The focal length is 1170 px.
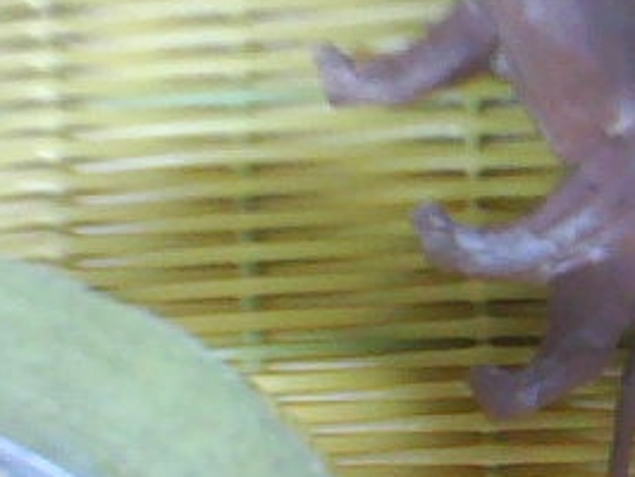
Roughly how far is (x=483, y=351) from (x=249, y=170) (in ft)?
0.17

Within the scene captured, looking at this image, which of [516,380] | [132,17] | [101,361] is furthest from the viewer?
[132,17]

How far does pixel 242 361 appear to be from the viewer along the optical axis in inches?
7.76

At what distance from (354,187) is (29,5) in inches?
2.55

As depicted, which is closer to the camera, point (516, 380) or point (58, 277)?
point (58, 277)

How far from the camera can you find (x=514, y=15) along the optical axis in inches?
6.83

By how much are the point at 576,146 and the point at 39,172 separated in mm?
92

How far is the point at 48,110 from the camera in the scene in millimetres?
206

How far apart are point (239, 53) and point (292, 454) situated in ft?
0.40

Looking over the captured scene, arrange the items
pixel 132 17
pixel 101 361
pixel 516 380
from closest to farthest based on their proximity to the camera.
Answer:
pixel 101 361 → pixel 516 380 → pixel 132 17

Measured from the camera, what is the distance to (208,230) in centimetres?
20.1

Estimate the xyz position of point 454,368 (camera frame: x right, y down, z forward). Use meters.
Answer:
(0.023, 0.022, 0.195)

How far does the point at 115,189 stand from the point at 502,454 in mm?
79

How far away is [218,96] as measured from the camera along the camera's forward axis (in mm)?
205

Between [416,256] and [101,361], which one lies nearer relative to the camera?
[101,361]

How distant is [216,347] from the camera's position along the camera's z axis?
0.649 ft

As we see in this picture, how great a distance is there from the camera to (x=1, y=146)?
206 mm

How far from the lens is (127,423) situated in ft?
0.32

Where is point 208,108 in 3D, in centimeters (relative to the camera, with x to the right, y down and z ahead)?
(-1.9, -2.2, 20.5)

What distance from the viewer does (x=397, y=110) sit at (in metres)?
0.20

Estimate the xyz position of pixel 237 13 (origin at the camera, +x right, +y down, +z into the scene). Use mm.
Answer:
(-14, -39, 207)

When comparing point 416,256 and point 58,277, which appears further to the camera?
point 416,256
